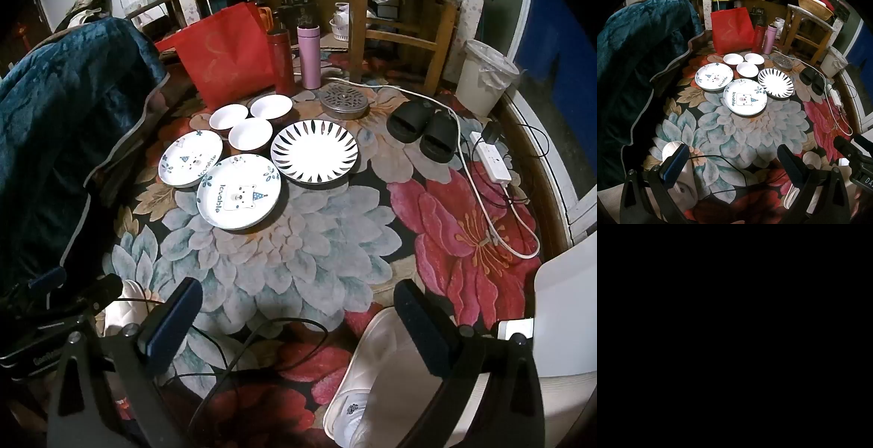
Looking through the camera, the floral carpet @ (752, 131) is about 40.2 centimeters away.
The actual distance between the spot at (704, 28) and the floral carpet @ (752, 131) is close to 109.4 centimeters.
From the viewpoint of this photo, the plate @ (745, 96) is 46.0 centimeters away.
In this photo, of the spot at (660, 63) and the spot at (704, 28), the one closer to the camera is the spot at (660, 63).
Measured point to point, the spot at (698, 172) and the plate @ (745, 96) are 35.9 centimeters apart.
The distance of the spot at (685, 139) from the spot at (791, 177) is about 38.6 centimeters.
In this image, the depth of the spot at (805, 93) is roughly 51.0 centimeters.
